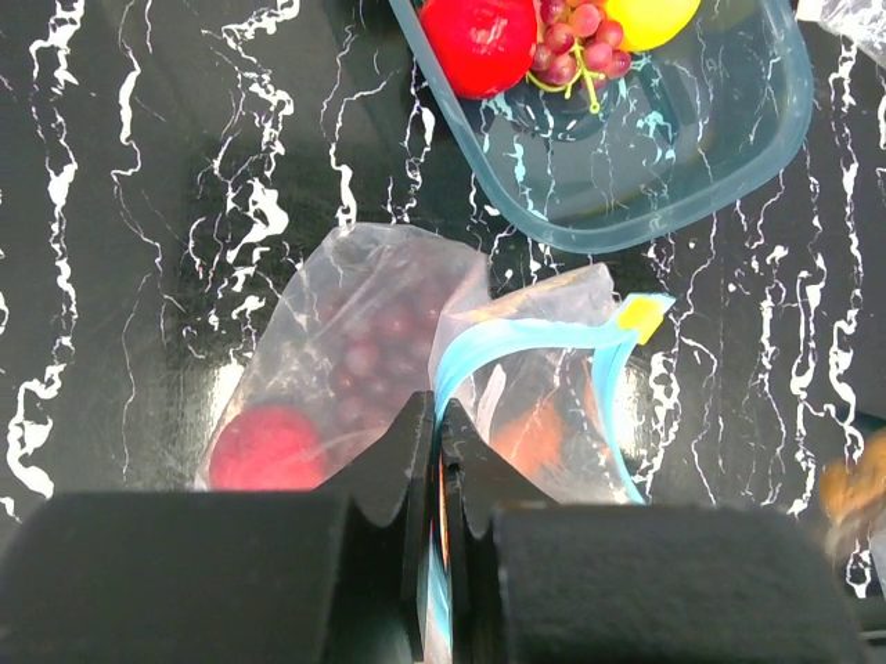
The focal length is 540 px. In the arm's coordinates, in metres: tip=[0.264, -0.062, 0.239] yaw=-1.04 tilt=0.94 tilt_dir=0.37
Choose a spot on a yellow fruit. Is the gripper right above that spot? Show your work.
Yellow fruit: at (651, 24)
Where the gripper would land: (375, 384)
Offset right in the picture ≈ 0.182 m
Offset up in the picture ≈ 0.249 m
Picture right, in the arm's axes = (cos(yaw), sin(yaw)) = (cos(-1.04), sin(-1.04)) = (0.506, -0.862)
Picture up, in the arm's axes = (-sin(yaw), cos(yaw)) = (0.862, 0.506)
Move = offset right × picture right + offset up × picture up = 0.182 × (0.506, -0.862) + 0.249 × (0.862, 0.506) = (0.307, -0.031) m
Target = tip + move = (0.264, -0.062) + (0.307, -0.031) = (0.571, -0.093) m
Length of the move = √(0.307² + (-0.031)²) = 0.309 m
Lined up (within 0.02 m)? 0.309 ≥ 0.02, so no
